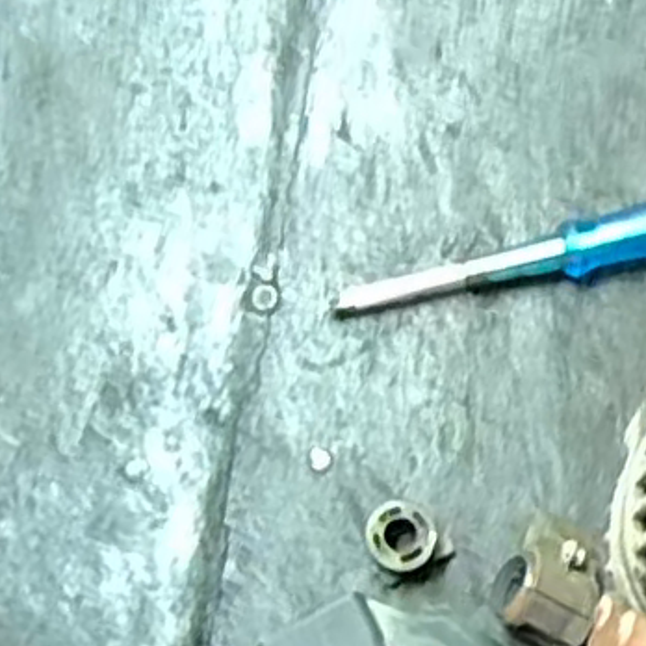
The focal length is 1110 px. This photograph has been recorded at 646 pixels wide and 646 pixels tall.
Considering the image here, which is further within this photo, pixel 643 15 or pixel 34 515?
pixel 643 15

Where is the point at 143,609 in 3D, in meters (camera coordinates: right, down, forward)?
(-0.066, 0.105, 0.409)

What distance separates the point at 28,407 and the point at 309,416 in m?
0.110

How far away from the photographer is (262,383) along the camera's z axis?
17.17 inches

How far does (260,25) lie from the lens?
493mm

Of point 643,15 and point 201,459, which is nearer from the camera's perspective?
point 201,459

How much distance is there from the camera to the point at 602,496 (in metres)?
0.413

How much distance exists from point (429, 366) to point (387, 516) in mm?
67

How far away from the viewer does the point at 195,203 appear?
1.528 ft

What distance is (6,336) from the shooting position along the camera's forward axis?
0.453 metres

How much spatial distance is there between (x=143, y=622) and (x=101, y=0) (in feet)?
0.897

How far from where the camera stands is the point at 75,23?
50.4 centimetres

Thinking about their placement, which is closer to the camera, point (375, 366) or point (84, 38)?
point (375, 366)

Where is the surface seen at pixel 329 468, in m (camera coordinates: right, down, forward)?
(0.002, 0.055, 0.421)

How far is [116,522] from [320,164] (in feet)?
0.552

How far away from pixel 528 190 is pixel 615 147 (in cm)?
4.2

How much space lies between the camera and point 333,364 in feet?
1.432

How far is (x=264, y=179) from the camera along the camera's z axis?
1.539 feet

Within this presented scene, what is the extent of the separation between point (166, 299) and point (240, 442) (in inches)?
2.64

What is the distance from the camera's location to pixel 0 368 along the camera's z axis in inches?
17.67

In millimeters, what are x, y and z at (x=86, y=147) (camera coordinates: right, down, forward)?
(-99, -74, 481)
